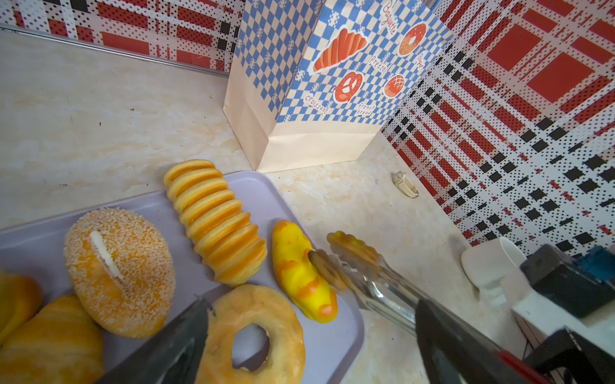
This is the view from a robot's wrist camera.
If the robot turns its camera a little to the right, does the seeded bun move toward the middle of the view? no
Judging sizes from this photo as if everything were the same distance away, would you overestimate or underestimate the size of the seeded bun relative to the croissant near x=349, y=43? overestimate
Dragging both straight at the camera, does the croissant reach it after the seeded bun? yes
If a gripper meant to grasp the rightmost of the seeded bun or the yellow loaf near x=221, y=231 in the image slipped onto the other one, which did it end up grasping? the seeded bun
Sliding a ruler held flat across the picture from its bottom edge upward, which of the croissant or the yellow loaf does the ruler reach first? the yellow loaf
Of the yellow loaf or the croissant, which would a left-moving sweep hit last? the yellow loaf
